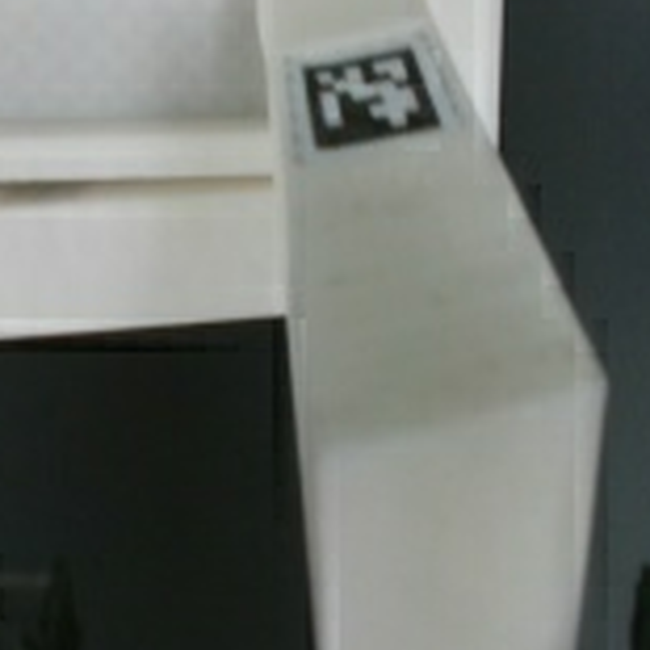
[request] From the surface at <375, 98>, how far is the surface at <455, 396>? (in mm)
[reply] 46
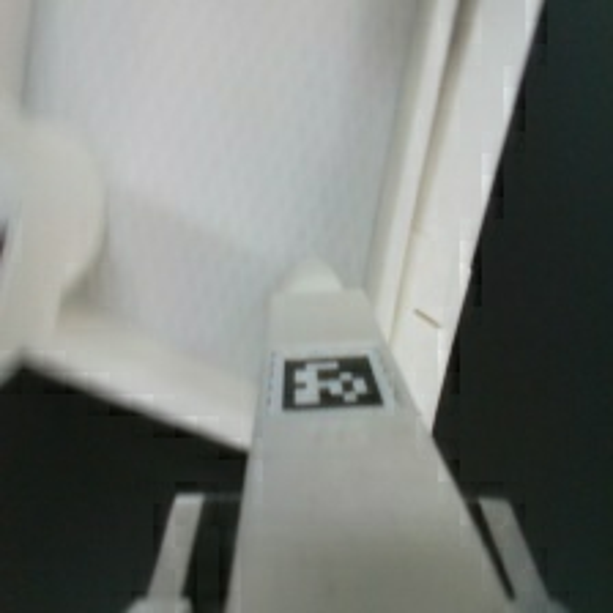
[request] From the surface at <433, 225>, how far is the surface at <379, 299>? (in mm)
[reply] 24
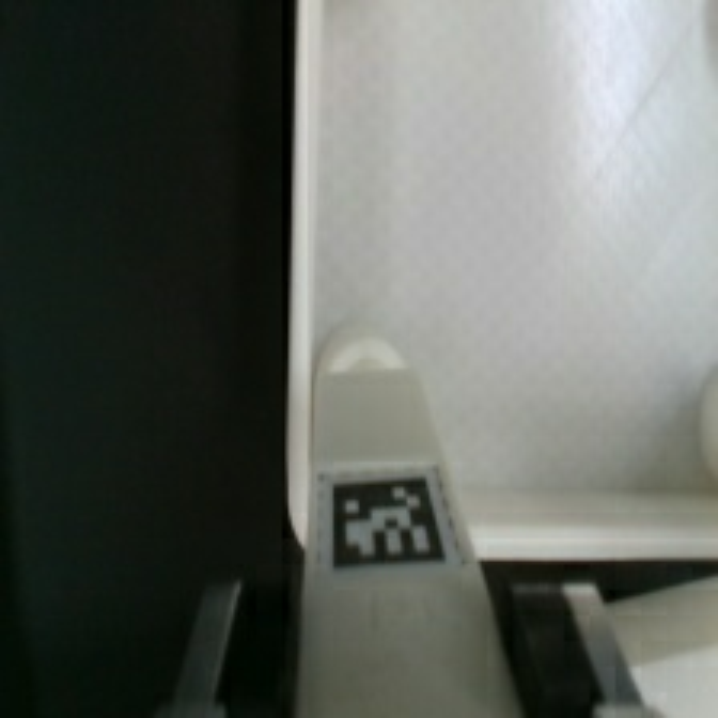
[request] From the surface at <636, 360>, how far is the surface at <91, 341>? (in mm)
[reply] 207
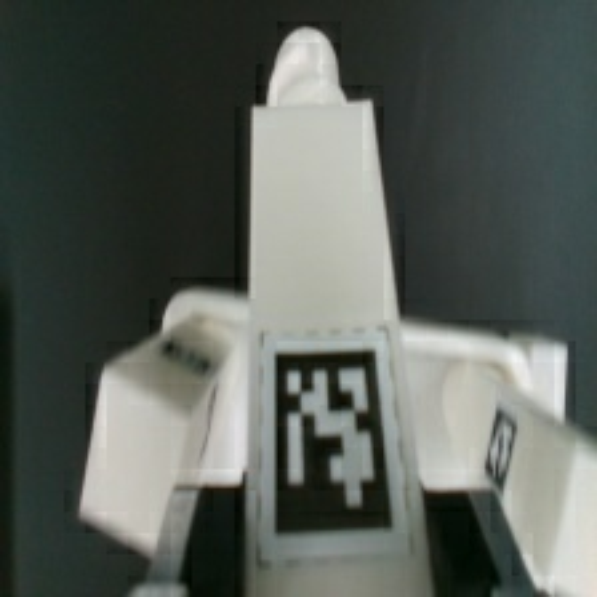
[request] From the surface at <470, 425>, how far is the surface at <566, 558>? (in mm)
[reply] 80
